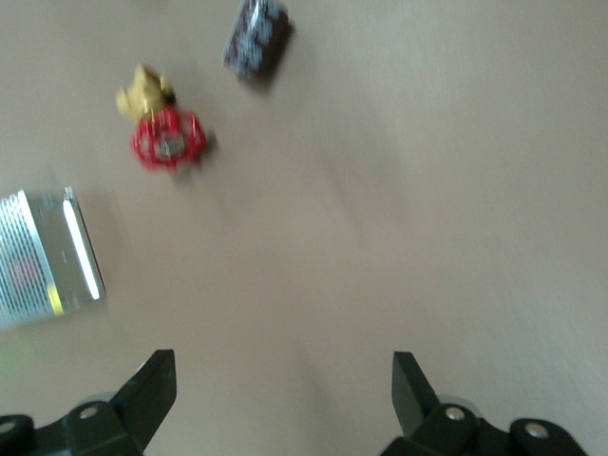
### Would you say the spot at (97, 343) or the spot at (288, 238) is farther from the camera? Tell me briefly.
The spot at (97, 343) lies farther out.

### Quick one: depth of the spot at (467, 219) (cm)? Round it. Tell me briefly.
23 cm.

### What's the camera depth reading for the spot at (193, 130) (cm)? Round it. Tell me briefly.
It's 25 cm away.

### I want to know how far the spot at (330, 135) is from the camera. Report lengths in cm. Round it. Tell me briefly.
The spot at (330, 135) sits about 25 cm away.

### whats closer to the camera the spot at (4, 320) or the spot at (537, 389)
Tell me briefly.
I'd say the spot at (537, 389).

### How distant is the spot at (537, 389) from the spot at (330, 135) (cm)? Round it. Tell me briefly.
Roughly 21 cm in a straight line.

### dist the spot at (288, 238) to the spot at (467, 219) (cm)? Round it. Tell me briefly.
They're about 12 cm apart.

